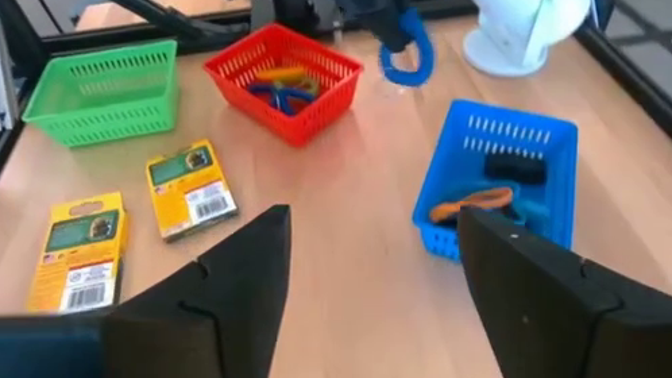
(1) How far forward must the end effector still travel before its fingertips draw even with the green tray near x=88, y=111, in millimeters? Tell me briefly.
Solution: The green tray near x=88, y=111: 347 millimetres.
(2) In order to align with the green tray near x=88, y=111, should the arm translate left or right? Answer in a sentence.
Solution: That's left.
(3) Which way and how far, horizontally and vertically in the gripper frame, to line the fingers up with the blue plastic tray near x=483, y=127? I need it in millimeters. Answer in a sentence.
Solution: The in-plane displacement from the gripper axis to the blue plastic tray near x=483, y=127 amounts to 129 millimetres to the right and 74 millimetres down.
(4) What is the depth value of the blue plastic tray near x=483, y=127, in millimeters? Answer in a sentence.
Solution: The blue plastic tray near x=483, y=127 sits about 427 millimetres away.
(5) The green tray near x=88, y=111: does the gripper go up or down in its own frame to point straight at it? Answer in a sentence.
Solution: In the tool frame, the vertical direction toward the green tray near x=88, y=111 is down.
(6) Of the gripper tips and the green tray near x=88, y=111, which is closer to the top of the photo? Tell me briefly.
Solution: The green tray near x=88, y=111 is closer to the top edge than the gripper tips.
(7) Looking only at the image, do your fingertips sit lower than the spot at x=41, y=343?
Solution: No.
